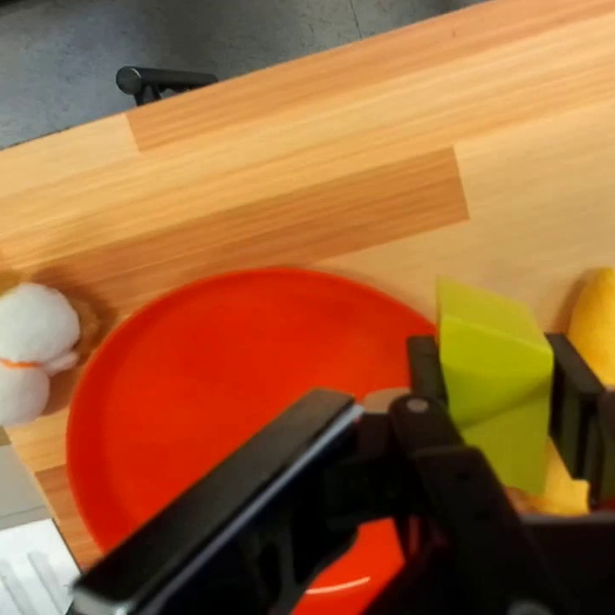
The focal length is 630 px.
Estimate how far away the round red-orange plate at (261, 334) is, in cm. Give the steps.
Physical size ≈ 15.2 cm
Edge pixels: (67, 460), (376, 290)
Size in the image = √((376 − 67)² + (460 − 290)²) = 353 px
Distance = focal length × physical size / size in the image = 630 × 15.2 / 353 = 27.1 cm
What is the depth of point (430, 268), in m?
0.261
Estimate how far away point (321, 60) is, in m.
0.236
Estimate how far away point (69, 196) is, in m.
0.249
